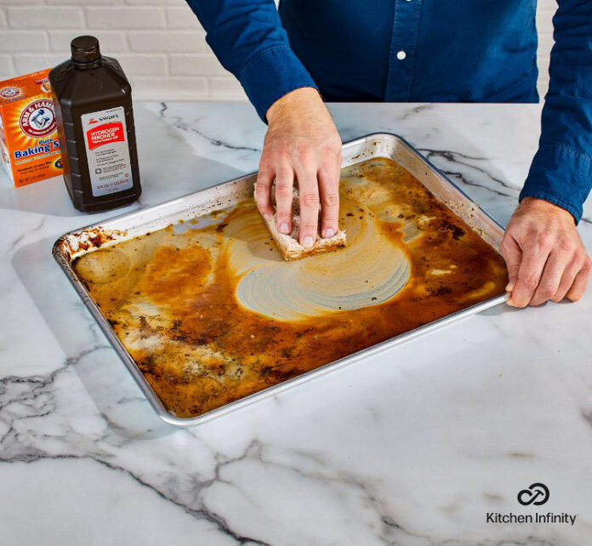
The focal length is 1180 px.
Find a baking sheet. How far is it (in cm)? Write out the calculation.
Pixel: (244, 191)
Endpoints: (77, 287), (475, 205)
Size in pixels = sqrt((475 - 77)^2 + (287 - 205)^2) = 406 px
Actual size: about 47.6 cm
Depth = focal length * actual size / size in pixels = 1180 * 47.6 / 406 = 138.3 cm
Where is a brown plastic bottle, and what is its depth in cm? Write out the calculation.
Pixel: (95, 129)
Endpoints: (82, 36), (107, 209)
Size in pixels = sqrt((107 - 82)^2 + (209 - 36)^2) = 175 px
Actual size: about 19.4 cm
Depth = focal length * actual size / size in pixels = 1180 * 19.4 / 175 = 130.8 cm
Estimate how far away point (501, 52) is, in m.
1.551
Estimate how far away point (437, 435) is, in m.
1.157
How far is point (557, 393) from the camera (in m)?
1.197
